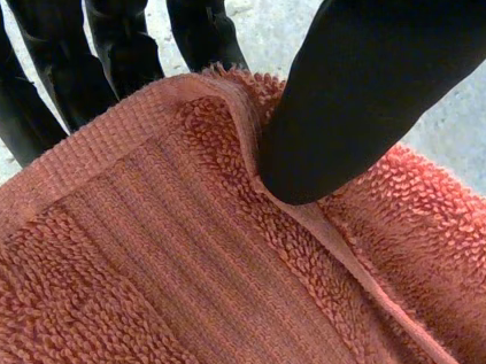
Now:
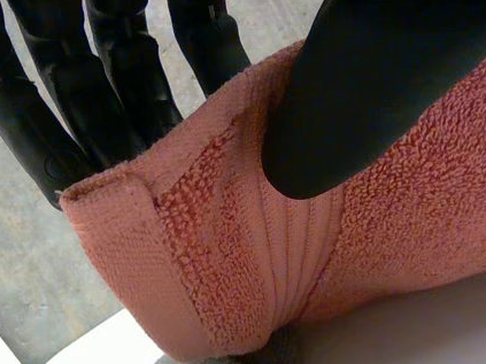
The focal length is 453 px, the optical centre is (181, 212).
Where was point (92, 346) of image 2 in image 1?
out of view
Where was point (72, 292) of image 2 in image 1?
out of view
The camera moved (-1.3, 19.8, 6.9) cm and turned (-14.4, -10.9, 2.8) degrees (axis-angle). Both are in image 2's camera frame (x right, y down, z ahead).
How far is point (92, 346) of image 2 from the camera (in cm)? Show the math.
In image 1: out of view, so can't triangulate
Estimated depth ≈ 57.1 cm
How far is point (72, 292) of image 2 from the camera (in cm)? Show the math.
In image 1: out of view, so can't triangulate
Estimated depth ≈ 61.0 cm
